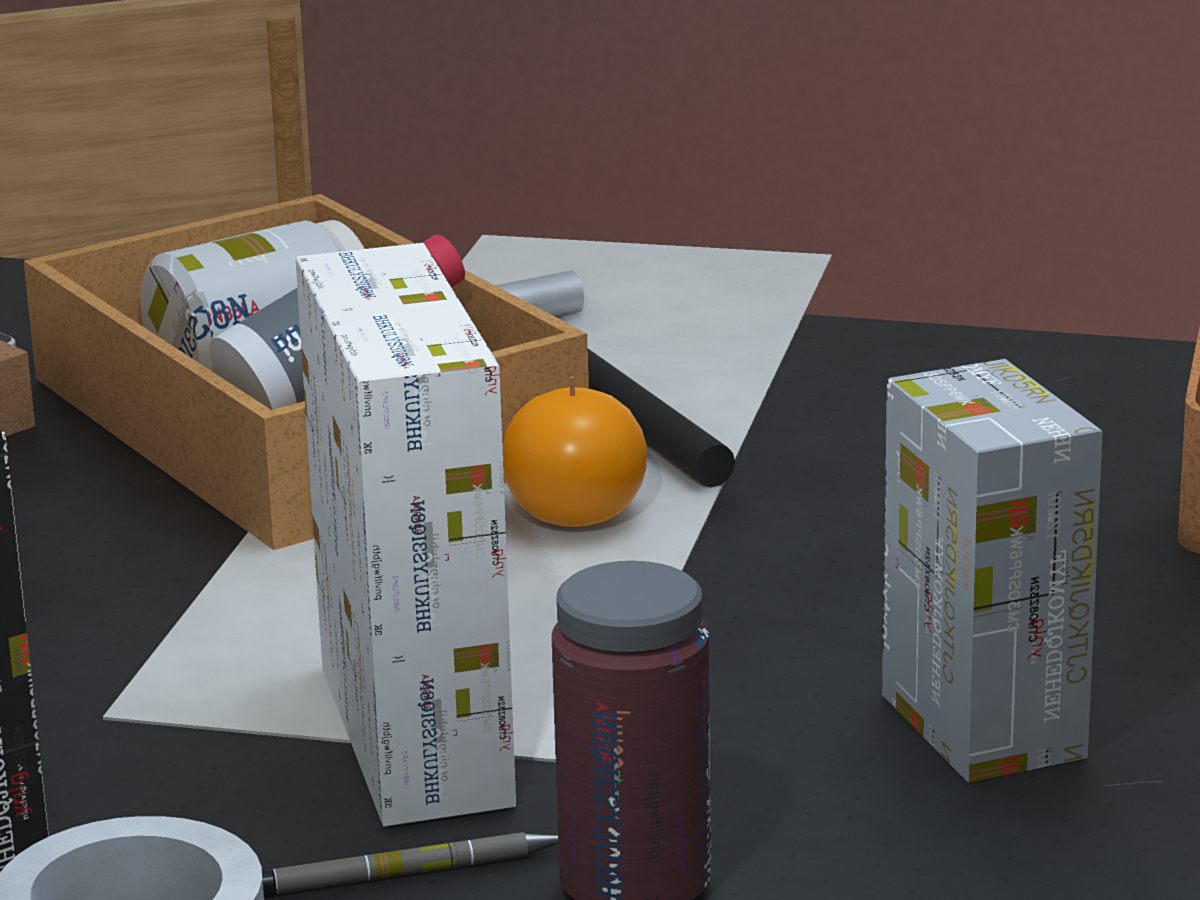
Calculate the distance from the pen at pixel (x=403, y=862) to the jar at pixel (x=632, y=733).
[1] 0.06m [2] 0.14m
2
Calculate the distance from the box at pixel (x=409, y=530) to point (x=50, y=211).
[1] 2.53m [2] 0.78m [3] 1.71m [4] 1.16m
3
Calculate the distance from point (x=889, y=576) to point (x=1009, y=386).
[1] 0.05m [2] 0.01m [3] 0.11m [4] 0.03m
3
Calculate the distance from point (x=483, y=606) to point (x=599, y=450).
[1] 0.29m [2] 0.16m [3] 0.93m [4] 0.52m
1
